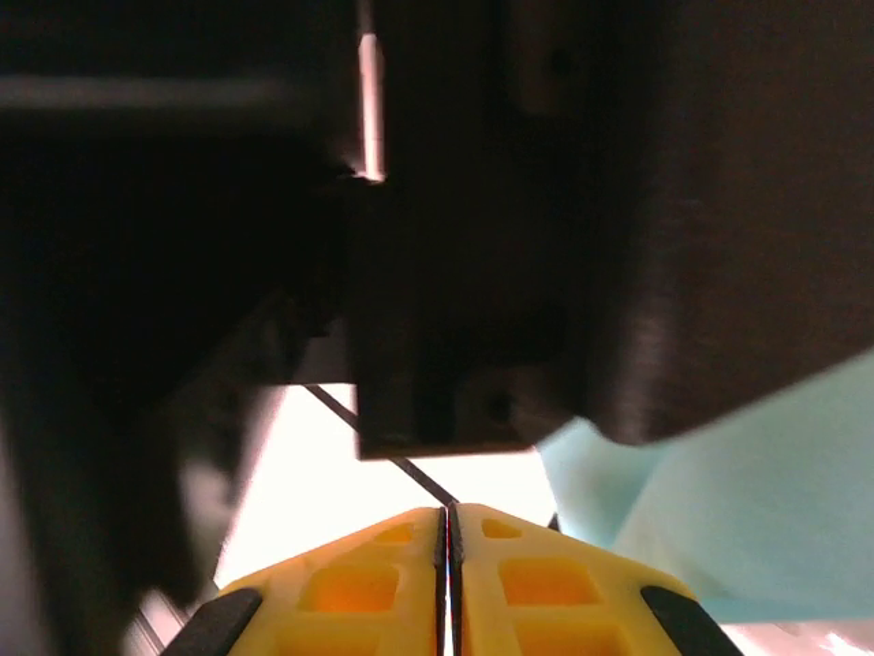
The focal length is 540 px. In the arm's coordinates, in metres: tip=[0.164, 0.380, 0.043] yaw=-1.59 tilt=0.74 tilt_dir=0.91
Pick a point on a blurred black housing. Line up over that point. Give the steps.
Blurred black housing: pixel (519, 207)
Where the gripper would land: (534, 482)
Error right in the picture ≈ 0.035 m, ignoring height (the point only appears left of the landing spot because of the viewpoint)
Error up in the picture ≈ 0.047 m
Picture right, in the arm's axes = (cos(yaw), sin(yaw)) = (cos(-1.59), sin(-1.59)) = (-0.019, -1.000)
Picture up, in the arm's axes = (-sin(yaw), cos(yaw)) = (1.000, -0.019)
Move = error right * picture right + error up * picture up = 0.035 * (-0.019, -1.000) + 0.047 * (1.000, -0.019) = (0.046, -0.036) m
New position = tip + move = (0.164, 0.380) + (0.046, -0.036) = (0.210, 0.344) m
Length of the move = sqrt(0.046^2 + (-0.036)^2) = 0.058 m
Lined up to begin with (within 0.02 m)? 0.058 >= 0.02, so no
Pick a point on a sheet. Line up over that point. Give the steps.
Sheet: pixel (738, 520)
Where the gripper would land: (534, 482)
Error right in the picture ≈ 0.040 m
Error up in the picture ≈ 0.001 m
Picture right, in the arm's axes = (cos(yaw), sin(yaw)) = (cos(-1.59), sin(-1.59)) = (-0.019, -1.000)
Picture up, in the arm's axes = (-sin(yaw), cos(yaw)) = (1.000, -0.019)
Move = error right * picture right + error up * picture up = 0.040 * (-0.019, -1.000) + 0.001 * (1.000, -0.019) = (0.000, -0.040) m
New position = tip + move = (0.164, 0.380) + (0.000, -0.040) = (0.164, 0.340) m
Length of the move = sqrt(0.000^2 + (-0.040)^2) = 0.040 m
Lined up to begin with (within 0.02 m)? 0.040 >= 0.02, so no
